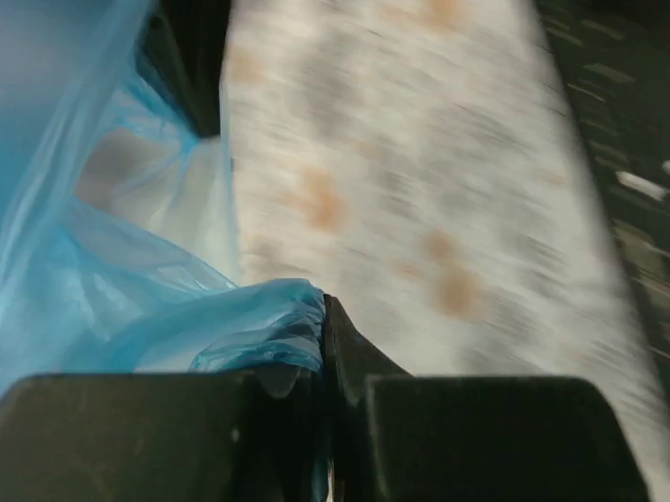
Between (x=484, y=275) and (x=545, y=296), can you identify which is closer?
(x=545, y=296)

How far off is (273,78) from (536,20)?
0.299 meters

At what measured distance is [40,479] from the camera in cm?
2.9

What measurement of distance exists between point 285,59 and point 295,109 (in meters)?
0.073

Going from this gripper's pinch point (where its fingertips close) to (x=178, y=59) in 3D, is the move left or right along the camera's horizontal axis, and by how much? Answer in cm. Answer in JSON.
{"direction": "left", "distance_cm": 7.3}

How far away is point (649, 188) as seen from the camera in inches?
9.97

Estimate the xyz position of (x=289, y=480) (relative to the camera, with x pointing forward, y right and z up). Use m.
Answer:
(0.060, -0.006, -0.033)

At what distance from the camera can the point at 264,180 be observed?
492 millimetres

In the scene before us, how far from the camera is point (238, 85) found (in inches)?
21.61

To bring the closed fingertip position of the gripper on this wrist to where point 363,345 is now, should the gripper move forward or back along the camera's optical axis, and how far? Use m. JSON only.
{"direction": "back", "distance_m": 0.054}

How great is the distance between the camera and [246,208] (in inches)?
20.02

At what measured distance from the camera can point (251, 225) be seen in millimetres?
498

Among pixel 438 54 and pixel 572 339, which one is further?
pixel 438 54

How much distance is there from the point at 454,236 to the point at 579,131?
11.3cm

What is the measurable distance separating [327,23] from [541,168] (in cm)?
29.5

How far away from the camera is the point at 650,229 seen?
25.1 centimetres

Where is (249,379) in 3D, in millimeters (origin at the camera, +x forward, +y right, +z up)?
(34, -6, -10)

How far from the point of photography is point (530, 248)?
293 mm

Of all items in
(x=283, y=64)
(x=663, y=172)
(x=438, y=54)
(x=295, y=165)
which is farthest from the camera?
(x=283, y=64)

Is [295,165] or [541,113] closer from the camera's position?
[541,113]

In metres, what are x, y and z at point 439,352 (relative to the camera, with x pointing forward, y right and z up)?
(0.329, 0.090, -0.079)

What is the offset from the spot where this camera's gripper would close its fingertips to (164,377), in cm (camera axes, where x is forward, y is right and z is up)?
(-11.5, -1.2, 0.8)

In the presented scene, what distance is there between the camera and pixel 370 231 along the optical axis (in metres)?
0.385

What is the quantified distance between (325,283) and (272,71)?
0.279 m

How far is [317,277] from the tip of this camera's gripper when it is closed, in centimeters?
27.2

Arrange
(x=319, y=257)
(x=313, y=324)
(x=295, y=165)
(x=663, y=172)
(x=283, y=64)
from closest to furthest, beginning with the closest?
(x=313, y=324) → (x=663, y=172) → (x=319, y=257) → (x=295, y=165) → (x=283, y=64)

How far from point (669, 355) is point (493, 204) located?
5.66 inches
